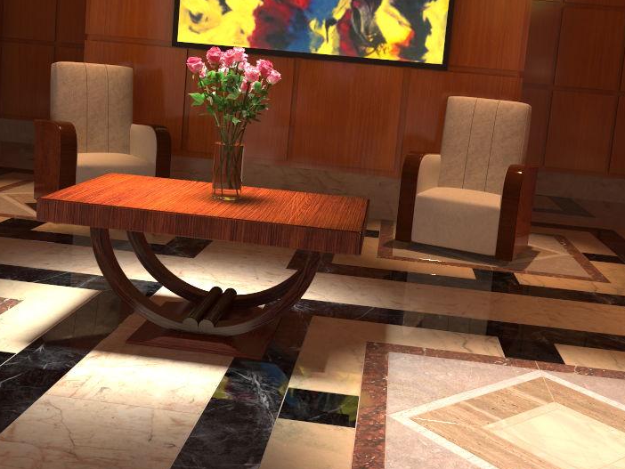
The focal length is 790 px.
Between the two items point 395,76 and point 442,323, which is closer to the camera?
point 442,323

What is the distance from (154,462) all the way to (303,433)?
1.51 ft

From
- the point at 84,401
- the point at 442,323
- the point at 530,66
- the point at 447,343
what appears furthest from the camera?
the point at 530,66

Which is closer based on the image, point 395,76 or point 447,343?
point 447,343

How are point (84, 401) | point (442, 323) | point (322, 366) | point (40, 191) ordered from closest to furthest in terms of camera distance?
1. point (84, 401)
2. point (322, 366)
3. point (442, 323)
4. point (40, 191)

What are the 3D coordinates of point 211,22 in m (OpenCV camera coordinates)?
(-0.73, -1.53, 5.59)

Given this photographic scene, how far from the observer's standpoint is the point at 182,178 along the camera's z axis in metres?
5.96

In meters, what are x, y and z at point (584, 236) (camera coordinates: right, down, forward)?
(2.03, 0.01, 5.88)

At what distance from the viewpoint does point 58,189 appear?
4.83 m

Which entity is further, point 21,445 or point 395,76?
point 395,76

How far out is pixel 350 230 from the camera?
8.93 ft

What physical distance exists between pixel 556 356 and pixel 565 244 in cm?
244

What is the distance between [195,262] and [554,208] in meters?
4.01

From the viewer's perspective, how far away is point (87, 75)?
522cm

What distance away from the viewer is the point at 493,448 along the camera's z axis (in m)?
2.42

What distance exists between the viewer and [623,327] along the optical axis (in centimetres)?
372

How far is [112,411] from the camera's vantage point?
2.44 metres

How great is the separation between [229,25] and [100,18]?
0.99 meters

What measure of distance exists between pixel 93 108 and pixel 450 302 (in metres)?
2.80

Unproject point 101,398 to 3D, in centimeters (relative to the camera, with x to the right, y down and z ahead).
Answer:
(-66, 51, 253)

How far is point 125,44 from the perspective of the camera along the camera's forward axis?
576cm

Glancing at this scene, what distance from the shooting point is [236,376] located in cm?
279

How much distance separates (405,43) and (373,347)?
294 centimetres
